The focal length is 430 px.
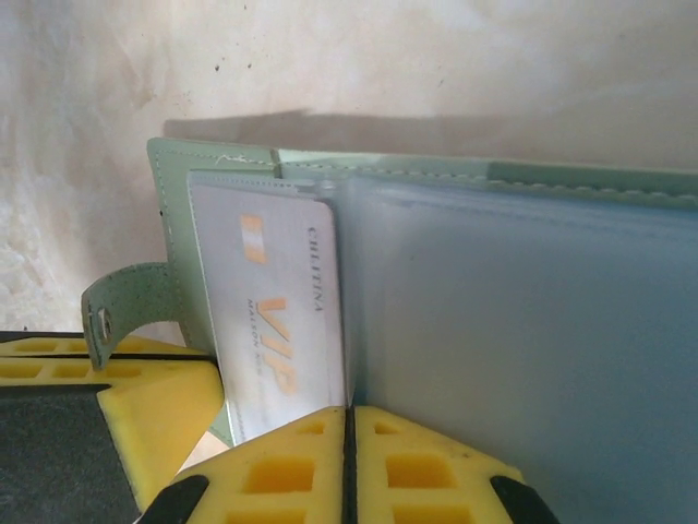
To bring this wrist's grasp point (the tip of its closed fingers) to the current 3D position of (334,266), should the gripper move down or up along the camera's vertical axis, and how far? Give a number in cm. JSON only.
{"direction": "up", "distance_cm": 3.5}

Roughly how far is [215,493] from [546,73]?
3.07 inches

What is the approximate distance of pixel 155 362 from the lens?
0.411 feet

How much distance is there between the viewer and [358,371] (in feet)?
0.317

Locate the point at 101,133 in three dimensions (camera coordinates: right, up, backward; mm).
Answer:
(-90, 48, -155)

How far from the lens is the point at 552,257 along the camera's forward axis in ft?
0.208

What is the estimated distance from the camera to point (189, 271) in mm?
130

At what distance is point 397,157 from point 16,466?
0.357 ft

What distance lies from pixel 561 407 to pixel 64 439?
108 mm

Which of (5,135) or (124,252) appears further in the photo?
(5,135)

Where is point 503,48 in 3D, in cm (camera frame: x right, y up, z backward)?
(2.4, 3.4, -6.7)

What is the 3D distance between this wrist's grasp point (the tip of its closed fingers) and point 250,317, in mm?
38

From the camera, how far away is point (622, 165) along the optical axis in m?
0.061

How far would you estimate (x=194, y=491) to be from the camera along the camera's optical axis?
60 millimetres

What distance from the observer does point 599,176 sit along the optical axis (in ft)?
0.198

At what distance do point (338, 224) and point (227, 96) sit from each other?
0.164 ft

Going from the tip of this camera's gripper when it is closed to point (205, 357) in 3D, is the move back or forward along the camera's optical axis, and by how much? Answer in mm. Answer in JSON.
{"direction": "forward", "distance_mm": 41}

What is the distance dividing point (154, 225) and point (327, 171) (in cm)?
8.7

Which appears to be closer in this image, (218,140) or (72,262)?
(218,140)

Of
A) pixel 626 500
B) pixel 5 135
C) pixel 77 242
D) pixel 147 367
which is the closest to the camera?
pixel 626 500

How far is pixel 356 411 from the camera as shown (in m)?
0.086

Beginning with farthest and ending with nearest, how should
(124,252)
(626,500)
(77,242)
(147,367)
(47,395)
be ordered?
1. (77,242)
2. (124,252)
3. (147,367)
4. (47,395)
5. (626,500)

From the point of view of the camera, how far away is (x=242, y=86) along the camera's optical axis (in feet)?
0.341

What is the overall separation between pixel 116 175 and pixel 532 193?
148 millimetres

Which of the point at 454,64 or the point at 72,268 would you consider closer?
the point at 454,64

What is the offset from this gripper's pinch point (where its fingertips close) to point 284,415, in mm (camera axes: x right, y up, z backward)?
(-18, -4, -20)

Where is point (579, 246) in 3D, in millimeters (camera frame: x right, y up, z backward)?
(33, 3, -61)
